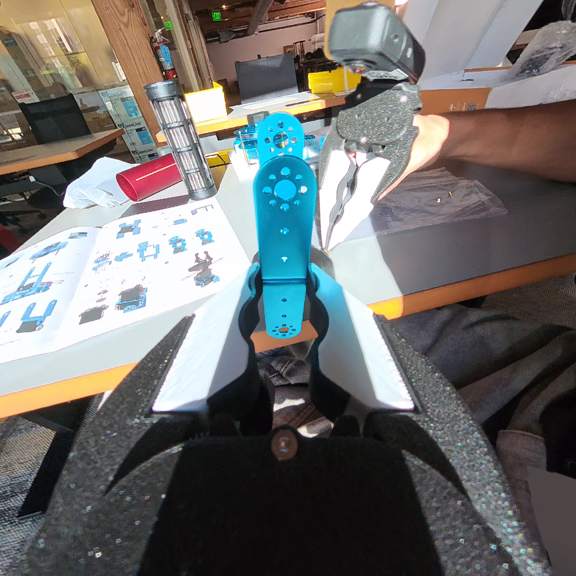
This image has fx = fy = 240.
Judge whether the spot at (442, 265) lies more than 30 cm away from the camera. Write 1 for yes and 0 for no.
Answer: 0
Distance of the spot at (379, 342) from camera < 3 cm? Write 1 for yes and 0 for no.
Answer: 0
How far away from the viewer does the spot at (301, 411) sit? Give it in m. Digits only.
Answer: 0.252
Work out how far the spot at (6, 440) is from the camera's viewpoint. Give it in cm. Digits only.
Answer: 95.9
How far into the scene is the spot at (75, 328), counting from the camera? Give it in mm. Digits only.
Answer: 248
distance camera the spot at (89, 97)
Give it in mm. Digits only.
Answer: 3224
